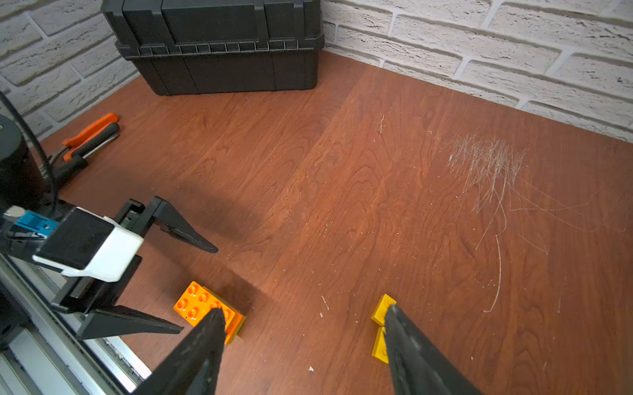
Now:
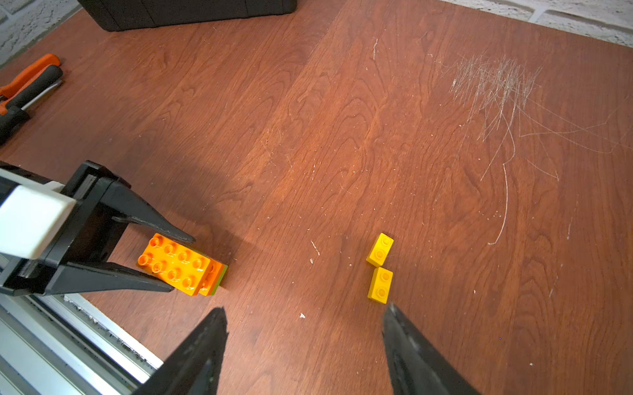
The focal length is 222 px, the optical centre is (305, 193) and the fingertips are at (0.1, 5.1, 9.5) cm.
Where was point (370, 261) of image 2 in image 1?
[374, 320]
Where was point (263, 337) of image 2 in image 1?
[274, 387]
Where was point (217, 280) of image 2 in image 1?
[237, 328]
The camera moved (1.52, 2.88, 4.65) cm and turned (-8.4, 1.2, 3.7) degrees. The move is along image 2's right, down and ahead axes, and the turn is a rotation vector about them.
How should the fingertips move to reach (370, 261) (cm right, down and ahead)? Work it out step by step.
Match in image 1: (374, 320)
Lens distortion: small, but non-square pixels can throw off triangulation
Estimated depth: about 25.7 cm
Right of the camera: about 7.5 cm
Down from the camera: about 7.3 cm
From the fingertips = (right, down, depth) - fingertips = (7.5, 7.3, 25.7) - (0.1, 5.1, 9.5) = (7.4, 2.2, 16.2) cm
Between the fingers? no
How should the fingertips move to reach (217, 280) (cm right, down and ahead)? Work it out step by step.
Match in image 1: (237, 328)
Lens distortion: small
Corrected for the turn = (237, 328) rotated by (8.4, -1.2, -3.7) degrees = (244, 291)
Disparity in x = 244 - 217 = 27 px
Pixels from centre = 244 - 305 = -61 px
Depth = (focal length * move right - pixels from centre * move ahead) / disparity = (222 * 1.52 - (-61) * 4.65) / 27 = (337.44 - (-283.65)) / 27 = 621.09 / 27 = 23.0 cm
Right of the camera: about -9.2 cm
Down from the camera: about 8.4 cm
From the fingertips = (right, down, depth) - fingertips = (-9.2, 8.4, 23.0) - (0.1, 5.1, 9.5) = (-9.3, 3.3, 13.5) cm
Between the fingers? no
